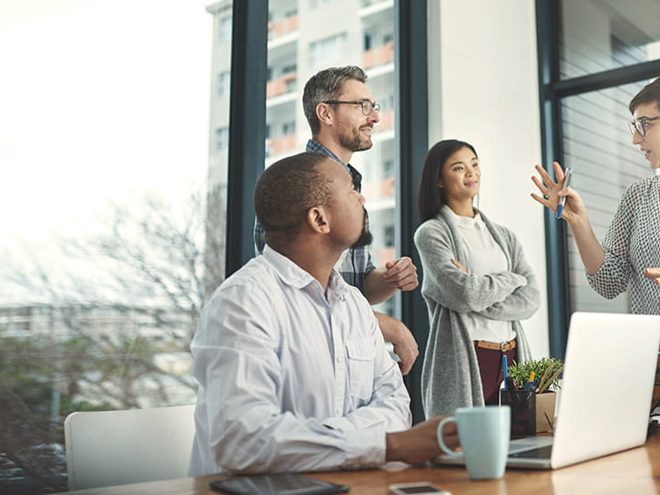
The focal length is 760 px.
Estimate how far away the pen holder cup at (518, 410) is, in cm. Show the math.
Opposite edges: (518, 389), (518, 438)
Actual size ~ 9.0 cm
Apparent size = 438 - 389 = 49 px
Depth = focal length * actual size / apparent size = 760 * 9.0 / 49 = 139.6 cm
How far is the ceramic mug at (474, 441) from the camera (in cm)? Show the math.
Opposite edges: (477, 406), (477, 480)
Actual size ~ 9.4 cm
Apparent size = 480 - 406 = 74 px
Depth = focal length * actual size / apparent size = 760 * 9.4 / 74 = 96.5 cm
